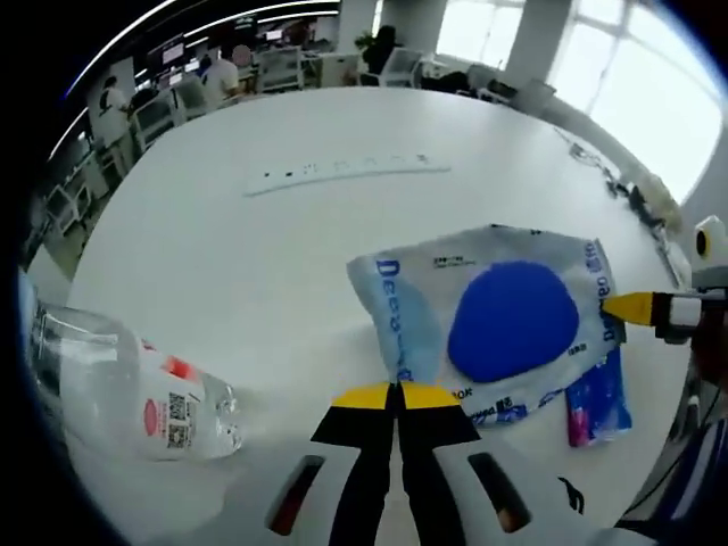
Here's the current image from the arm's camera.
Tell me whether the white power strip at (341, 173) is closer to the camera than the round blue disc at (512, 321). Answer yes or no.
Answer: no
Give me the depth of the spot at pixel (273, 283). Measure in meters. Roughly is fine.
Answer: 0.20 meters
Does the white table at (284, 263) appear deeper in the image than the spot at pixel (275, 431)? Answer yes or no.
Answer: yes
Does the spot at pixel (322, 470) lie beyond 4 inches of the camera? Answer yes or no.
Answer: no
